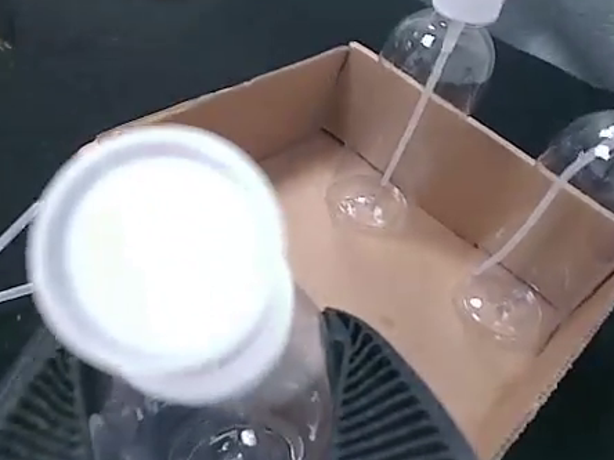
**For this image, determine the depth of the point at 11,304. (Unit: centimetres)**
20.8 centimetres

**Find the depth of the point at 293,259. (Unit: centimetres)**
25.9 centimetres

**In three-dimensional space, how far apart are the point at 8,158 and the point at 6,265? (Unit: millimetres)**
55 millimetres

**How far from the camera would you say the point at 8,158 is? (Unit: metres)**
0.248 metres

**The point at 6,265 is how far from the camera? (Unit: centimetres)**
21.6 centimetres

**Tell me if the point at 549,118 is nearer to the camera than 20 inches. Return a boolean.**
True

